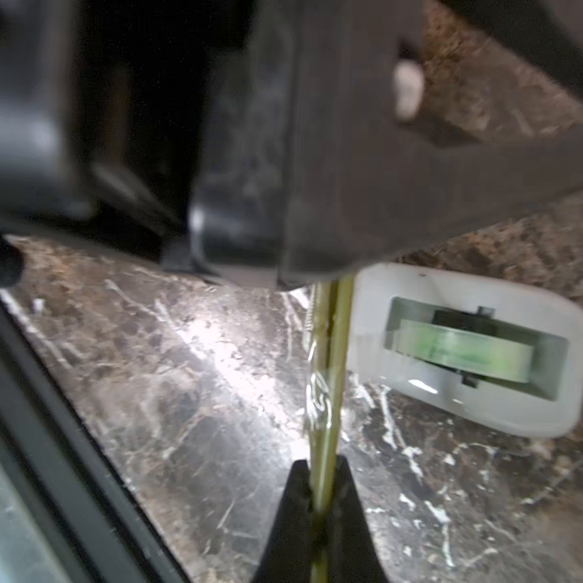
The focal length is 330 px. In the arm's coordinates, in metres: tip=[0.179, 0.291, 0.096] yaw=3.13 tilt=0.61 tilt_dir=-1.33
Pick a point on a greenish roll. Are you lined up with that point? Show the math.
Greenish roll: pixel (484, 355)
Spot straight below the gripper: (347, 409)
Offset right in the picture ~ 0.056 m
Offset up in the picture ~ 0.032 m
Picture right, in the arm's axes = (cos(yaw), sin(yaw)) = (cos(3.13), sin(3.13)) = (-1.000, 0.012)
Picture up, in the arm's axes = (-sin(yaw), cos(yaw)) = (-0.012, -1.000)
Move = offset right * picture right + offset up * picture up = 0.056 * (-1.000, 0.012) + 0.032 * (-0.012, -1.000) = (-0.056, -0.031) m
Target = tip + move = (0.179, 0.291) + (-0.056, -0.031) = (0.123, 0.260) m
Distance to move = sqrt((-0.056)**2 + (-0.031)**2) = 0.064 m
Lined up (within 0.02 m)? 0.064 >= 0.02, so no
